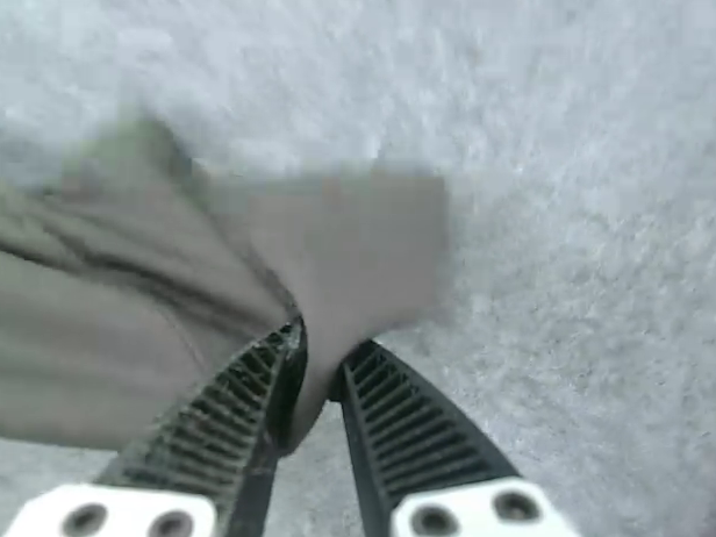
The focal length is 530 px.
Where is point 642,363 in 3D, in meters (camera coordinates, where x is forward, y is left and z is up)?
(0.188, -0.100, -0.033)

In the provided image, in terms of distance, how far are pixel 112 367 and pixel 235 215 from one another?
0.212ft

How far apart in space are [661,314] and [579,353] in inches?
1.24

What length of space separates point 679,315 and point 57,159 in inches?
8.59

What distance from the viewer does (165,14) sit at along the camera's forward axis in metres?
0.170

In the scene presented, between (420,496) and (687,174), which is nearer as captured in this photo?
(420,496)

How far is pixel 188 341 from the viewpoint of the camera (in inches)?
6.70

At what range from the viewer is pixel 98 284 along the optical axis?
0.167 meters

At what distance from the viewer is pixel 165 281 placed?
0.167 m

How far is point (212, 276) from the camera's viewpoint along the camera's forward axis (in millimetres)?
165

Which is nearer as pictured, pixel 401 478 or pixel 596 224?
pixel 401 478

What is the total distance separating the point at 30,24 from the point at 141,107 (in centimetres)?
4.3

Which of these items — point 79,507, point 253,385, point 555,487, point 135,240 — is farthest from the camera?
point 555,487

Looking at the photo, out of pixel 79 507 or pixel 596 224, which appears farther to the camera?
pixel 596 224

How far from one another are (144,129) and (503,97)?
0.117 m

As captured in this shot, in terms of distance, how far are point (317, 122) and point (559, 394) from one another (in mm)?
127

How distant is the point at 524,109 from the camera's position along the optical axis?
17.6 centimetres

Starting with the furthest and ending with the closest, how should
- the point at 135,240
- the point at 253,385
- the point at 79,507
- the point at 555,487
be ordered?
1. the point at 555,487
2. the point at 135,240
3. the point at 253,385
4. the point at 79,507

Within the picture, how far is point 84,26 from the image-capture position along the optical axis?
0.556 ft

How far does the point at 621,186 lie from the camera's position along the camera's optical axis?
0.590 ft

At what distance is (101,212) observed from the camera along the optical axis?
16.3cm

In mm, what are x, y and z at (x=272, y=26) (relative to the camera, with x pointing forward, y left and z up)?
(171, 28, 79)

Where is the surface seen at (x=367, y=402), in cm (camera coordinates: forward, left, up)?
(10.6, -0.2, -2.7)
